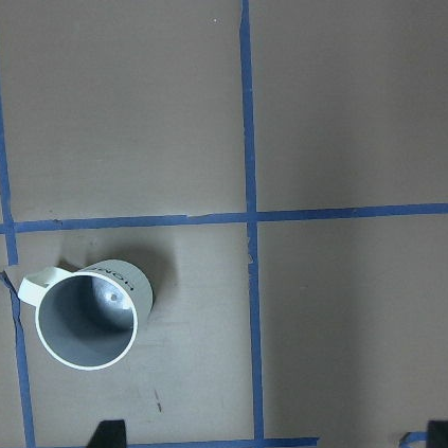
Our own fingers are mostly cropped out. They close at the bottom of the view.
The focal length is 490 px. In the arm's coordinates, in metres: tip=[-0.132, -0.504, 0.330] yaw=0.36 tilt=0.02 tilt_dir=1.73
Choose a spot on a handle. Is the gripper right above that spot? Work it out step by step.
Handle: at (35, 285)
Where the gripper would land: (248, 281)
Error right in the picture: about -0.182 m
Error up in the picture: about 0.014 m
Picture right, in the arm's axes = (cos(yaw), sin(yaw)) = (cos(0.36), sin(0.36)) = (0.936, 0.352)
Picture up, in the arm's axes = (-sin(yaw), cos(yaw)) = (-0.352, 0.936)
Move = error right * picture right + error up * picture up = -0.182 * (0.936, 0.352) + 0.014 * (-0.352, 0.936) = (-0.175, -0.051) m
Target = tip + move = (-0.132, -0.504) + (-0.175, -0.051) = (-0.307, -0.555) m
Distance to move = sqrt((-0.175)^2 + (-0.051)^2) = 0.182 m
Lined up (within 0.02 m)? 0.182 >= 0.02, so no
